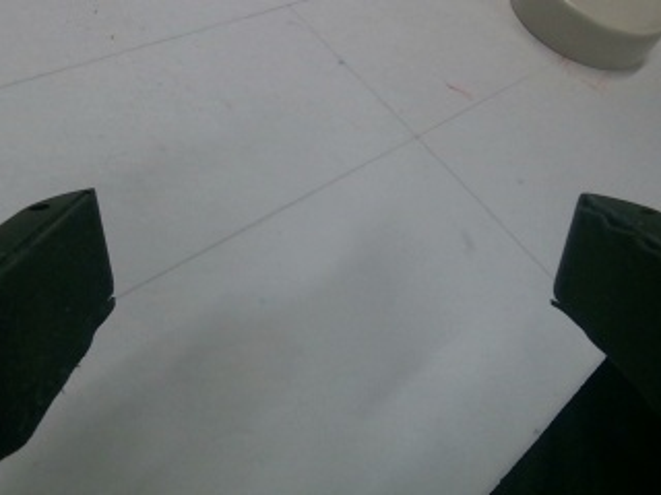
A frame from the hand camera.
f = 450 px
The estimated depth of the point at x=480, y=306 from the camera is 15.9 cm.
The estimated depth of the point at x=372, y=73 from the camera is 20.4 cm.
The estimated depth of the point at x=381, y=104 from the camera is 19.5 cm.
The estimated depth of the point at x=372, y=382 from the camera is 13.6 cm.
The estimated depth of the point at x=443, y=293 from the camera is 15.7 cm.
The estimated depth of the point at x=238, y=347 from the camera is 13.0 cm.
